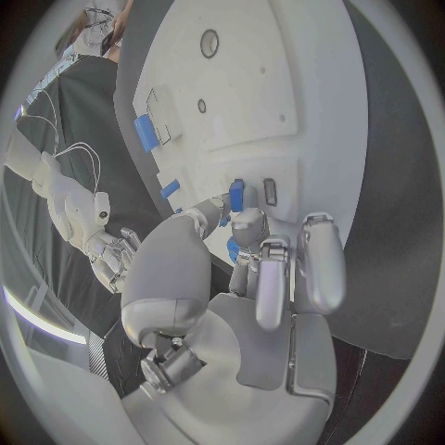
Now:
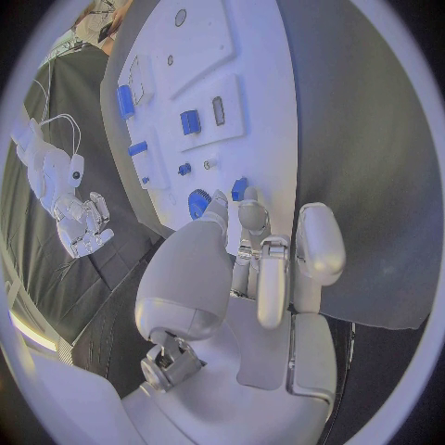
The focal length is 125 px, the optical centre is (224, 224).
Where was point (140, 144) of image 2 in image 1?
[172, 183]
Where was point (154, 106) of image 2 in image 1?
[183, 146]
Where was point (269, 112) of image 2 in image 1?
[326, 208]
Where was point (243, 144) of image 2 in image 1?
[292, 223]
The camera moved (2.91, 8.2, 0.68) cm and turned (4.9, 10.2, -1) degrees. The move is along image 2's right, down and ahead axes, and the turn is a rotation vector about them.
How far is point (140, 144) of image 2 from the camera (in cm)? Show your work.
In image 1: (172, 183)
Lens distortion: too large to triangulate
Depth ~ 19.3 cm
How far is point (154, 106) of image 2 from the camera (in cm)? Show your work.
In image 1: (183, 146)
Lens distortion: too large to triangulate
Depth ~ 16.1 cm
